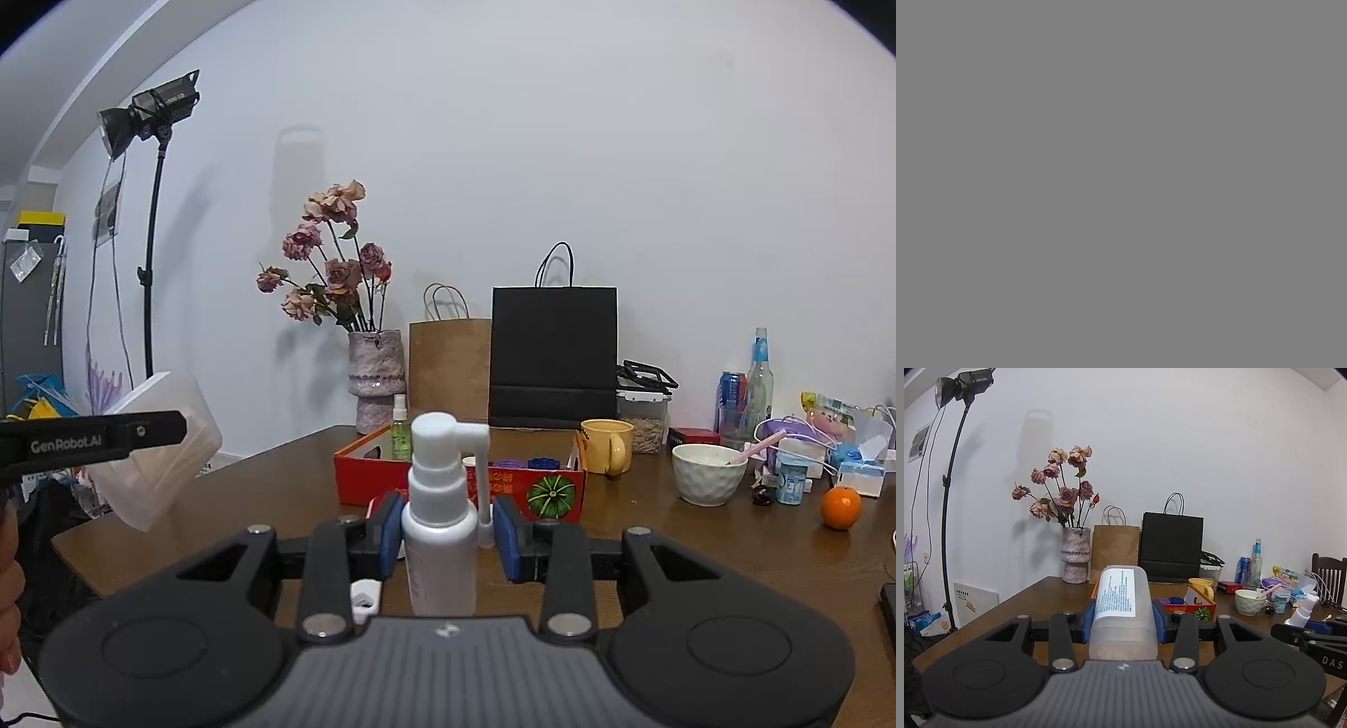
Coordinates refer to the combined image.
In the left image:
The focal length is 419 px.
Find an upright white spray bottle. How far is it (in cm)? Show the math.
Position in the image: (440, 521)
Opposite edges: (402, 513), (478, 513)
Apparent size = 478 − 402 = 76 px
Real size ≈ 2.3 cm
Depth = focal length × real size / apparent size = 419 × 2.3 / 76 = 12.7 cm
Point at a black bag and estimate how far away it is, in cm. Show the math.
Position in the image: (554, 353)
Opposite edges: (491, 334), (617, 337)
Apparent size = √((617 − 491)² + (337 − 334)²) = 126 px
Real size ≈ 25.1 cm
Depth = focal length × real size / apparent size = 419 × 25.1 / 126 = 83.5 cm
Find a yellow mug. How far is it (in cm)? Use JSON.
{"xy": [608, 448], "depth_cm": 65.5}
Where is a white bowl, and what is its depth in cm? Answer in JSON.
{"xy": [709, 473], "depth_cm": 47.8}
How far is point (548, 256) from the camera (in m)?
0.87
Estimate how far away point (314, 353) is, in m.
1.12
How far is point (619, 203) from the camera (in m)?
0.80
